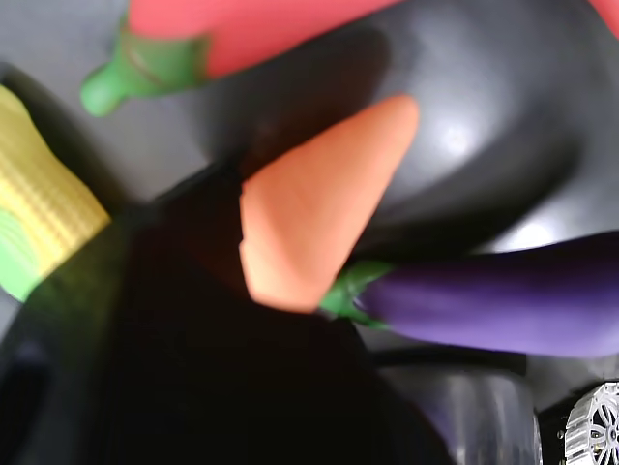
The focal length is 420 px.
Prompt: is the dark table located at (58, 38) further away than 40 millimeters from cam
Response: Yep

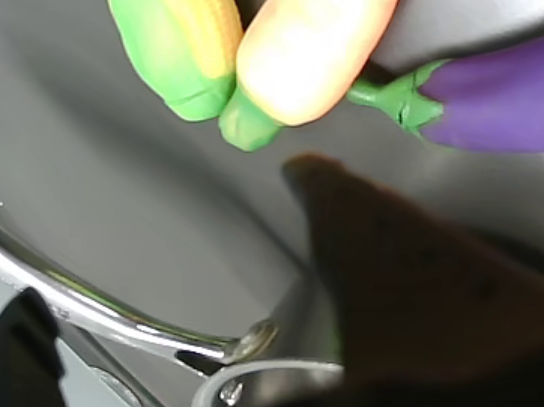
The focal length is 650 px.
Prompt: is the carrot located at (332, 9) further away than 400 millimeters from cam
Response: Nope

